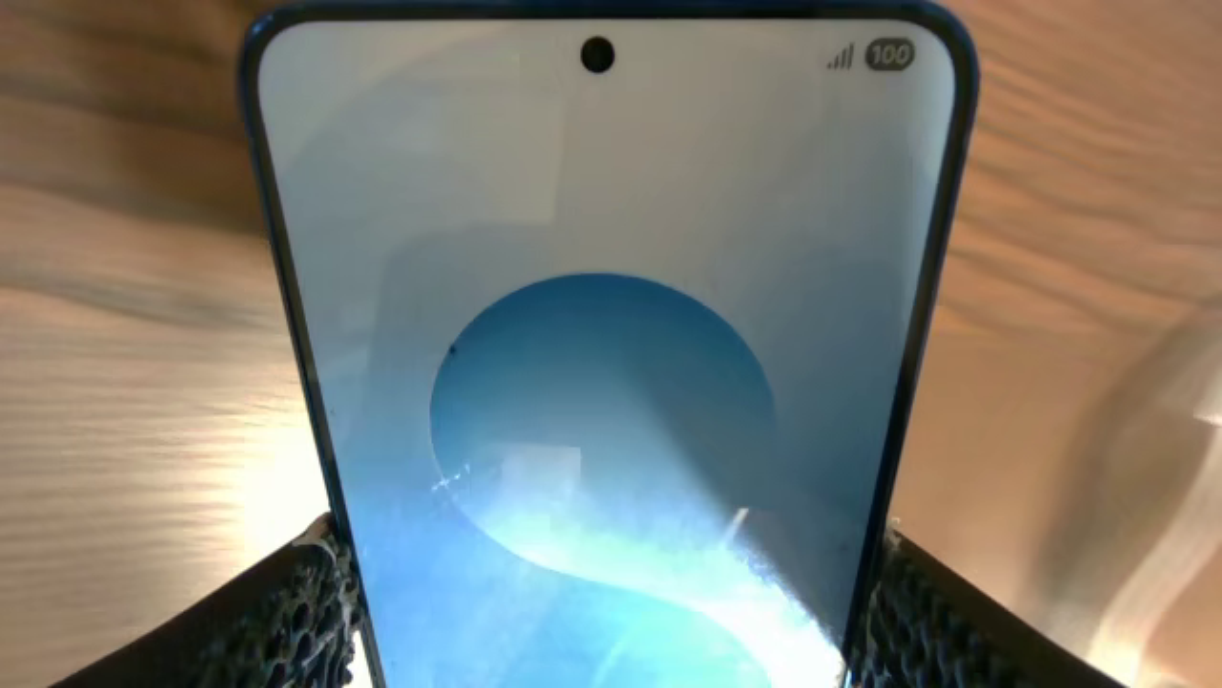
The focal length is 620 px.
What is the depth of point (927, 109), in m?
0.063
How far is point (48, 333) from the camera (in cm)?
10.9
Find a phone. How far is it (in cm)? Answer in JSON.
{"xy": [608, 199], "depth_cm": 6.7}
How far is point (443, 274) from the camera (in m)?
0.071
